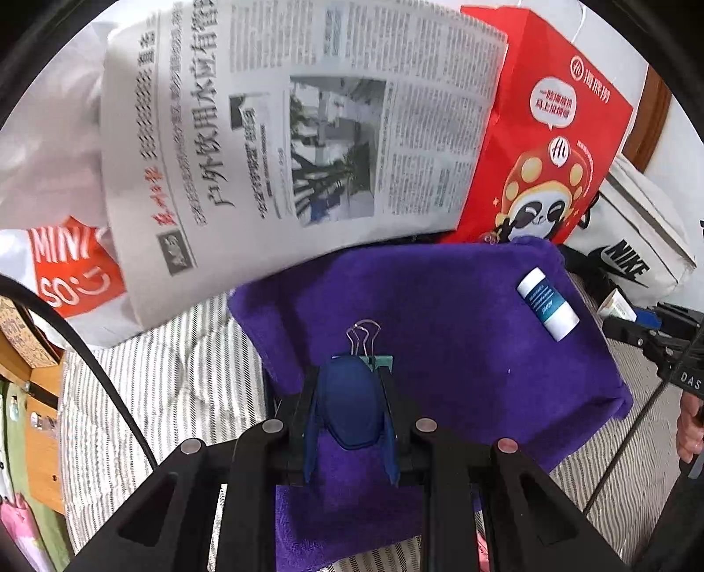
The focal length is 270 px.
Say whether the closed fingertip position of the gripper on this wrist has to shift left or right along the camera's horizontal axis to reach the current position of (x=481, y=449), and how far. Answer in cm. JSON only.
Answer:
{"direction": "right", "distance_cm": 4.1}

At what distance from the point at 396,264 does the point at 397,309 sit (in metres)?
0.04

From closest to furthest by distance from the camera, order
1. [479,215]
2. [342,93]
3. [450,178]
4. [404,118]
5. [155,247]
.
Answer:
[155,247] → [342,93] → [404,118] → [450,178] → [479,215]

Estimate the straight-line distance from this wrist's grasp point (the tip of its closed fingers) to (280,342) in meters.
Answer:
0.06

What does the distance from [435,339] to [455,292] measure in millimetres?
57

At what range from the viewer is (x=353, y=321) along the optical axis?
0.21 meters

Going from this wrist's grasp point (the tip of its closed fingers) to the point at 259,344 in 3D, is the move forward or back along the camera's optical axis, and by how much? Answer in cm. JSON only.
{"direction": "forward", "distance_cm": 3.4}

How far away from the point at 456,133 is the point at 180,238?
0.640 ft

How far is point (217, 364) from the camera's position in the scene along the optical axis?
7.54 inches

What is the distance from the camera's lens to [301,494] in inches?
4.92

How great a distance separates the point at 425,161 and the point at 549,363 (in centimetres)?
21.8

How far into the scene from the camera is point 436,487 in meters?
0.05

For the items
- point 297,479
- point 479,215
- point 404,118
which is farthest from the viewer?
point 479,215

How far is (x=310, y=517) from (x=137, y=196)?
187 millimetres

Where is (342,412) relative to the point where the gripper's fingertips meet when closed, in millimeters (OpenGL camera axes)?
(-1, -4, 38)

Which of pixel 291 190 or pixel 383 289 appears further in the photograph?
pixel 383 289

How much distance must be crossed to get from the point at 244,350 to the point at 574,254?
0.43 m

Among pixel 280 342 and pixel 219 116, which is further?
pixel 280 342

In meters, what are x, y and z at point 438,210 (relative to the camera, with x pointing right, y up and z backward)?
(0.077, 0.080, -0.209)

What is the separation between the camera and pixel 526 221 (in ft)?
0.78

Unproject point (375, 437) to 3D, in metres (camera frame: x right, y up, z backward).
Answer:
(0.010, -0.047, -0.088)

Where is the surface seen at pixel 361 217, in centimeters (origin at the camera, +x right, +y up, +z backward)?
(1.0, 6.5, -19.1)

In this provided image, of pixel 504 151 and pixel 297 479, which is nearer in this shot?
pixel 297 479

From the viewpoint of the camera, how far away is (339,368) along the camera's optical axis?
106 millimetres

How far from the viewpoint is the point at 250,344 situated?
8.08 inches

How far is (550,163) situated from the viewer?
0.18m

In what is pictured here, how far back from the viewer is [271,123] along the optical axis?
128 mm
